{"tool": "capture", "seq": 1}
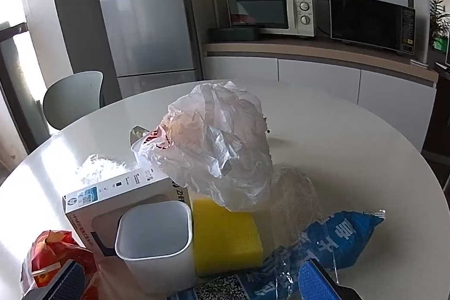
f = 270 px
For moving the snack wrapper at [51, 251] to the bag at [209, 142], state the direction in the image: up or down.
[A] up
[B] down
[A] up
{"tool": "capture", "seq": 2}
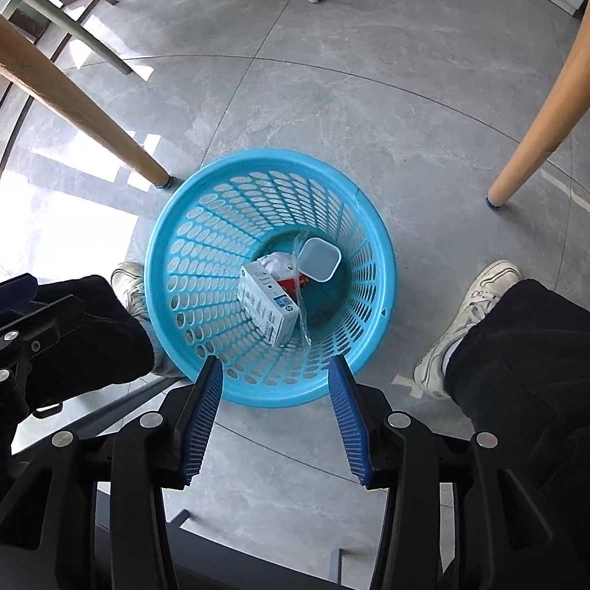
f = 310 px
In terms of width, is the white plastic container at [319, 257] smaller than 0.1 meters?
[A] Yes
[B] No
[A] Yes
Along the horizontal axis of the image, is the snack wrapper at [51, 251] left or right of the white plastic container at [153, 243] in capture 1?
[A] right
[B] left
[B] left
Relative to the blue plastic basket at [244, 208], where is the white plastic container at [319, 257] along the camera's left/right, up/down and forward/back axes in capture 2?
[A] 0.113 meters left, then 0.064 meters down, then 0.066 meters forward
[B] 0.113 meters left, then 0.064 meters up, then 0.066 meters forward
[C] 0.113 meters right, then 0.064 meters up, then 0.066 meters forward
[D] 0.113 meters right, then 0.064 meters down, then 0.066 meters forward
[D] 0.113 meters right, then 0.064 meters down, then 0.066 meters forward
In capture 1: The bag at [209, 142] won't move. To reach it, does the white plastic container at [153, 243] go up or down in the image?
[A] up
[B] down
[A] up
